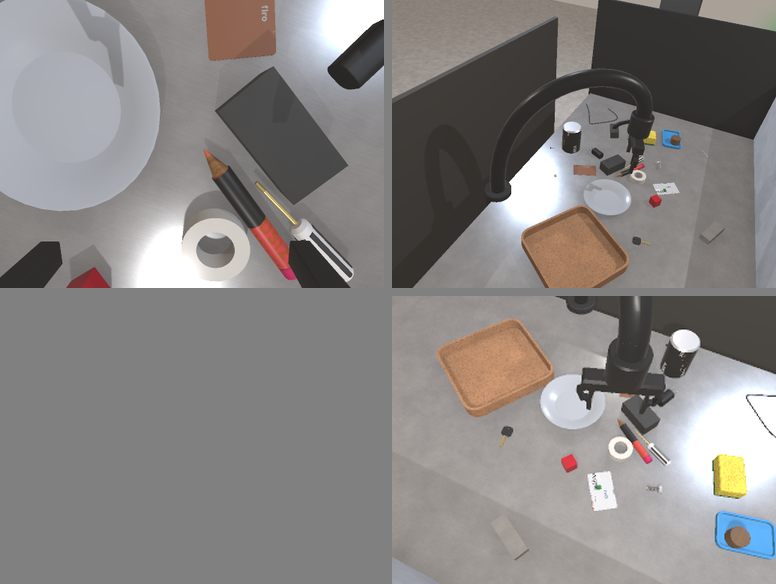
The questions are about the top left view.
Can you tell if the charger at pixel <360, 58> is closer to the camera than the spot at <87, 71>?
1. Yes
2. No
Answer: 1
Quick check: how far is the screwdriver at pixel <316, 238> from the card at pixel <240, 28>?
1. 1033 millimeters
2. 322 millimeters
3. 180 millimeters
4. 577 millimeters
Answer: 3
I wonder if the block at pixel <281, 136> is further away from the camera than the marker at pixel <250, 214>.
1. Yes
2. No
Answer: 2
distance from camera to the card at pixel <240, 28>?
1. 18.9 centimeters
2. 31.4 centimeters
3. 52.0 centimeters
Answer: 1
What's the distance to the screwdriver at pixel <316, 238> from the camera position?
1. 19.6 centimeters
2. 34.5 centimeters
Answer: 1
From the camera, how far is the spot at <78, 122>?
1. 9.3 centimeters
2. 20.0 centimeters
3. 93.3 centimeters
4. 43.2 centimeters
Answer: 2
